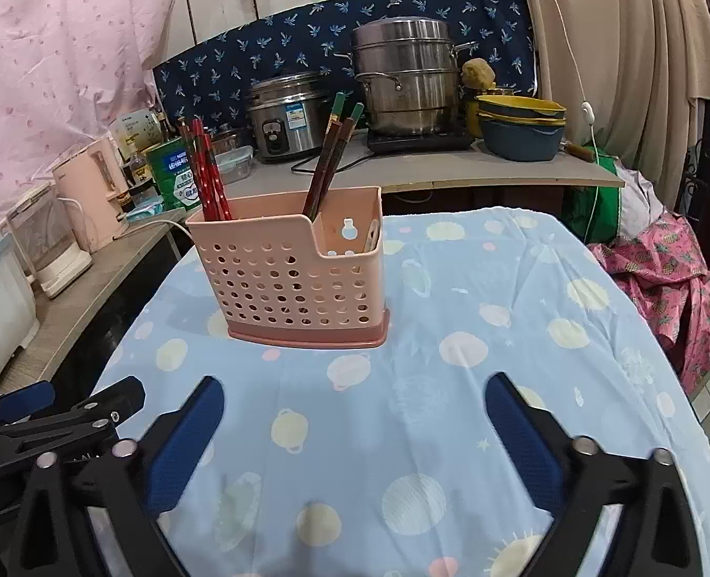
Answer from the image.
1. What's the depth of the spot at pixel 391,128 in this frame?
About 30 in.
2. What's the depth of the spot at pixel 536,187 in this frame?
About 26 in.
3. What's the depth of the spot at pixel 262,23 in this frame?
About 32 in.
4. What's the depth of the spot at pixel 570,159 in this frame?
About 26 in.
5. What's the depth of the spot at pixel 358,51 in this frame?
About 26 in.
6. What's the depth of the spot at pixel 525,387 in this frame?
About 10 in.
